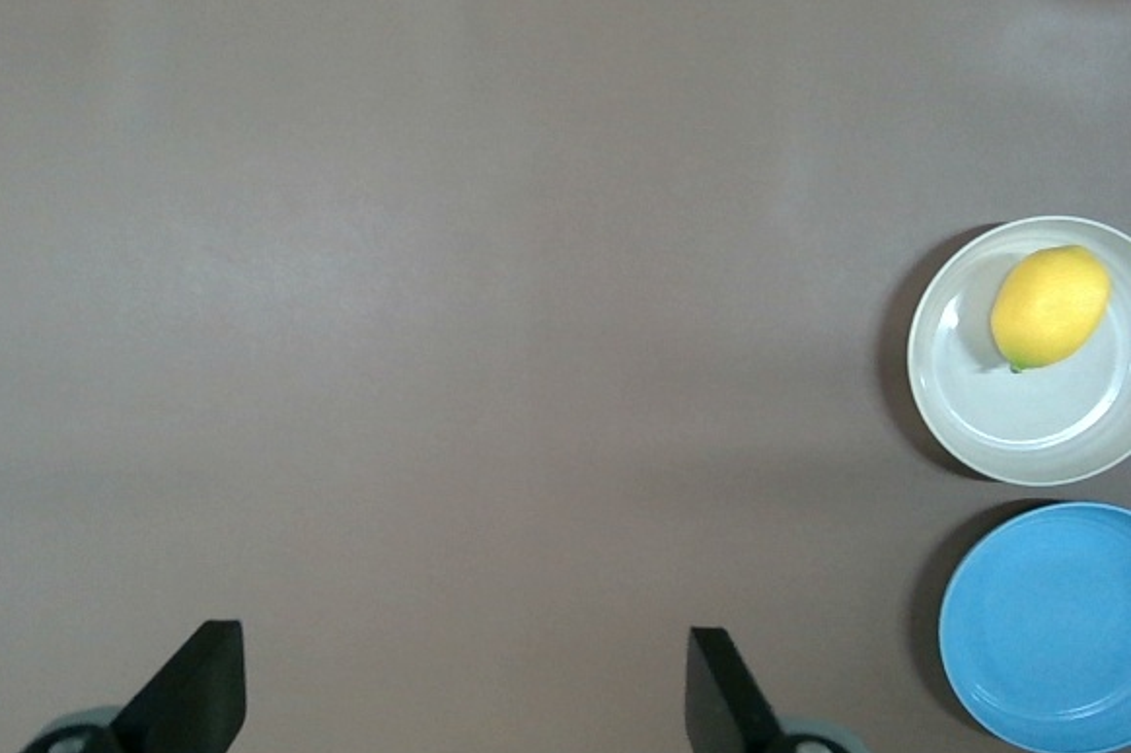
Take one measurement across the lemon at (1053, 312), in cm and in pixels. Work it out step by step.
True size ≈ 6.6 cm
Opposite edges: (1012, 270), (1083, 342)
Size in the image = sqrt((1083 - 1012)^2 + (342 - 270)^2) = 101 px
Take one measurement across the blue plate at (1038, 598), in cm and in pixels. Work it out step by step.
True size ≈ 18.5 cm
Opposite edges: (1035, 510), (1035, 750)
Size in the image = 750 - 510 = 240 px
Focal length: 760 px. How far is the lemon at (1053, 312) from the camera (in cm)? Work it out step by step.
Distance = focal length * true size / size in the image = 760 * 6.6 / 101 = 49.7 cm
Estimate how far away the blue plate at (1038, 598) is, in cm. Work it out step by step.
Distance = focal length * true size / size in the image = 760 * 18.5 / 240 = 58.6 cm
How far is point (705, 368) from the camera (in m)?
0.584
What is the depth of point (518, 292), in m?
0.586
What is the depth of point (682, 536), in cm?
59.5
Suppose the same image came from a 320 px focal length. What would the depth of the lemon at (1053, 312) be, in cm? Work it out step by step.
Distance = focal length * true size / size in the image = 320 * 6.6 / 101 = 20.9 cm
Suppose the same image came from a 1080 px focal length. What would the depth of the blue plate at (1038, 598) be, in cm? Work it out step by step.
Distance = focal length * true size / size in the image = 1080 * 18.5 / 240 = 83.2 cm
